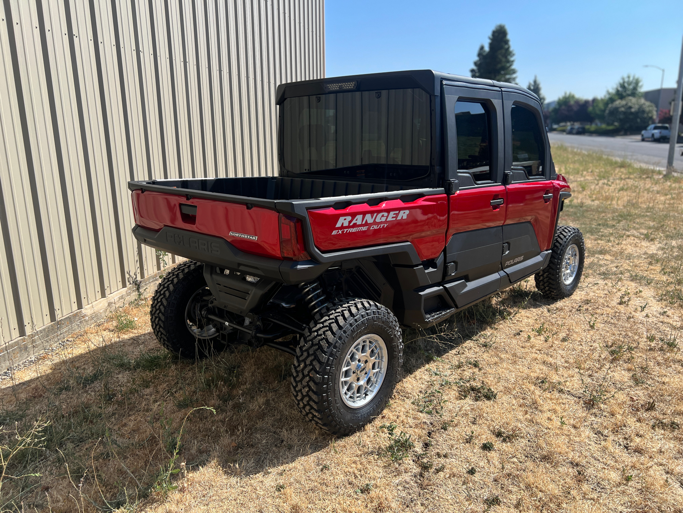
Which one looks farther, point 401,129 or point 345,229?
point 401,129

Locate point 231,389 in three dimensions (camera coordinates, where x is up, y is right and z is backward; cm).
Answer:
(-102, -85, -363)

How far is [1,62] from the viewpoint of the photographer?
3795mm

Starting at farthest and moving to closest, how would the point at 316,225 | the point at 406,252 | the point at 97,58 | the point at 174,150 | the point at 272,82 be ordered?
the point at 272,82, the point at 174,150, the point at 97,58, the point at 406,252, the point at 316,225

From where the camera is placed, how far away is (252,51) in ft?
25.8

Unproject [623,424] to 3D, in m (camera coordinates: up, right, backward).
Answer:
(-1.14, 1.92, -3.21)

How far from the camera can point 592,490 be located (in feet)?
8.68

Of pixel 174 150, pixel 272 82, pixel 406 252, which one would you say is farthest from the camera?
pixel 272 82

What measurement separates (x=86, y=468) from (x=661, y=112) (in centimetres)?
7351

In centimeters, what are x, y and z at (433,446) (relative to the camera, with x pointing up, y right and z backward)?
(-121, 58, -300)

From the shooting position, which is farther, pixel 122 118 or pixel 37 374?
pixel 122 118

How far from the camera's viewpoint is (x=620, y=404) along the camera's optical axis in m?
3.43

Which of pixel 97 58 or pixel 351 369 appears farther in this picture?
pixel 97 58

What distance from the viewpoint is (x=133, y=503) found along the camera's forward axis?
2.53 metres

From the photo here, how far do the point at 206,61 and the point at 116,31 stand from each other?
1.68 meters

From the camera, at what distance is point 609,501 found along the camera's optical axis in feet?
8.43

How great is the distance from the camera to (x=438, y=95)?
134 inches

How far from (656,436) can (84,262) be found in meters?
5.09

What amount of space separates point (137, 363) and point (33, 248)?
1.40 m

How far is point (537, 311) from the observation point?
5223 mm

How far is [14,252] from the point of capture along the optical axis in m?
3.96

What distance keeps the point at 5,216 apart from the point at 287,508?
3279 millimetres

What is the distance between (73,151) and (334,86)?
2.68 m
